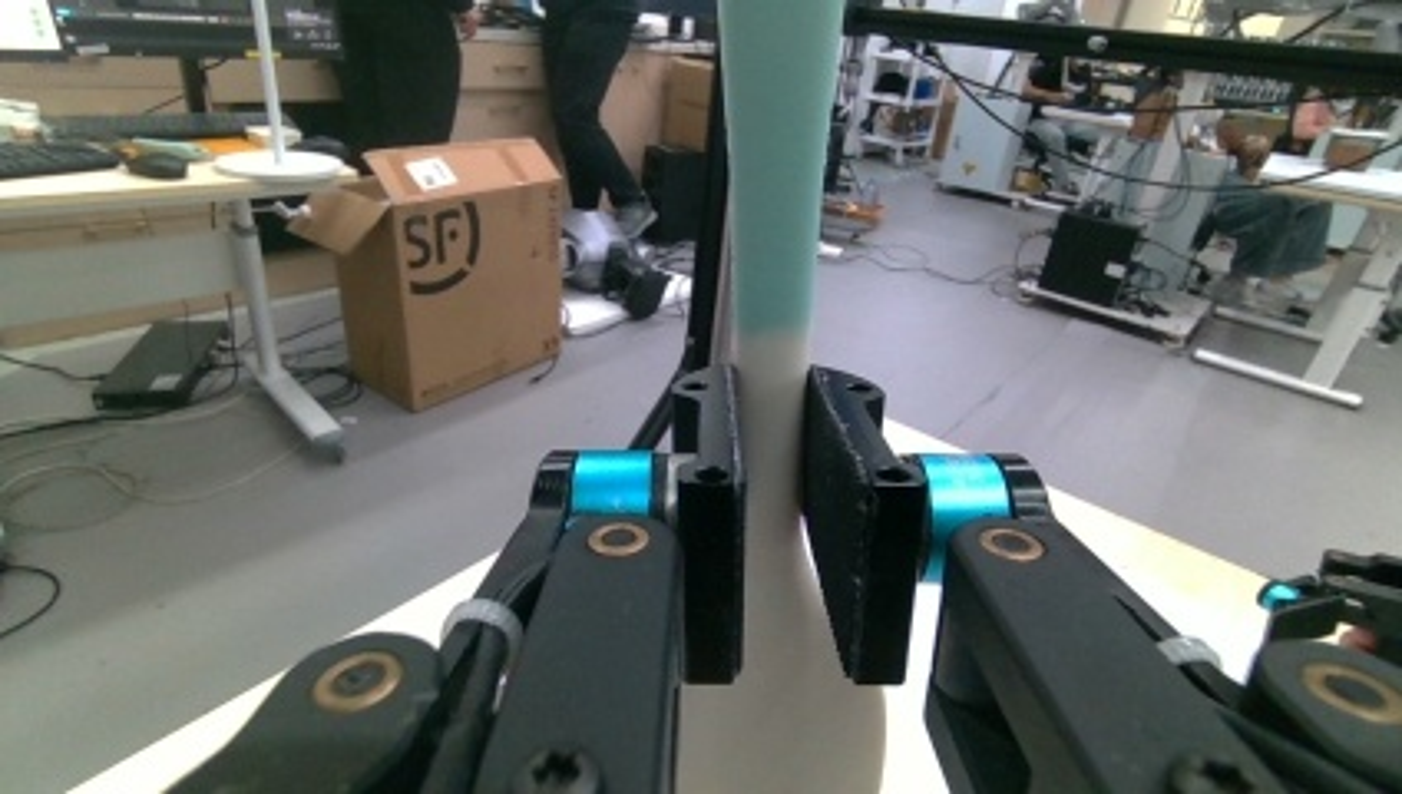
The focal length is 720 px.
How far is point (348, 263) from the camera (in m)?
1.766
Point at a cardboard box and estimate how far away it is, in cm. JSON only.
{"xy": [441, 229], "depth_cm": 169.8}
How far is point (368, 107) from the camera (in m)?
2.027
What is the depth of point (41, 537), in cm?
131.8
